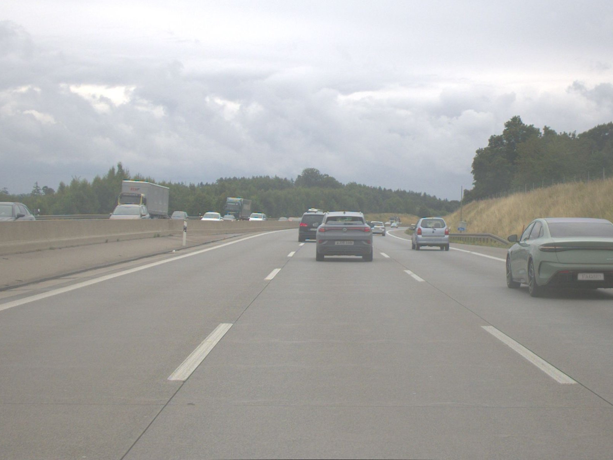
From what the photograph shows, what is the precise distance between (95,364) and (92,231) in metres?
32.9

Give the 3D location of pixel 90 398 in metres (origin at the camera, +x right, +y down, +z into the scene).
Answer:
(-1.75, 1.36, 10.64)

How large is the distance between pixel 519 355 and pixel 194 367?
11.7 ft

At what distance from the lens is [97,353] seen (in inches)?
551

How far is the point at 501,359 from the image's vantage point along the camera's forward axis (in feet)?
44.5

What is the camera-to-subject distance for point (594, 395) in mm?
10996

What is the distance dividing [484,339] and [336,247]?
2450 centimetres

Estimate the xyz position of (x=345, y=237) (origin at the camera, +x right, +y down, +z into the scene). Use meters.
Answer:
(1.17, 0.21, 40.09)

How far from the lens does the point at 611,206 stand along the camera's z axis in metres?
73.8

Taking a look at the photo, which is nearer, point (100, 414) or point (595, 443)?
point (595, 443)

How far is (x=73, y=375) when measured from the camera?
39.5 feet

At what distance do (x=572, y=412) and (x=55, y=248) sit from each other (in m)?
29.9

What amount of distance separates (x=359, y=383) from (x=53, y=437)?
144 inches

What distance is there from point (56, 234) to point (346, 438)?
105ft

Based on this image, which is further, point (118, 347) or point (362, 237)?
point (362, 237)

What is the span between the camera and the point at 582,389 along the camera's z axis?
37.4 ft

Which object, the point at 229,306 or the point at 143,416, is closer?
the point at 143,416

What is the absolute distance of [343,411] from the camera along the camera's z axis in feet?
33.2

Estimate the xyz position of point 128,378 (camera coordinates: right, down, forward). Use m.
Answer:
(-1.63, 1.35, 12.03)

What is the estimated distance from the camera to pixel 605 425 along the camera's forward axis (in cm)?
954

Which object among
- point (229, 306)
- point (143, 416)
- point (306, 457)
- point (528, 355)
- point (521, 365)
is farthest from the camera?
point (229, 306)

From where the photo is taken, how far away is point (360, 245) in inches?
1580

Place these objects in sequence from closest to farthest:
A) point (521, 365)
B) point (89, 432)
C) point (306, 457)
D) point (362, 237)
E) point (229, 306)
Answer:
point (306, 457)
point (89, 432)
point (521, 365)
point (229, 306)
point (362, 237)
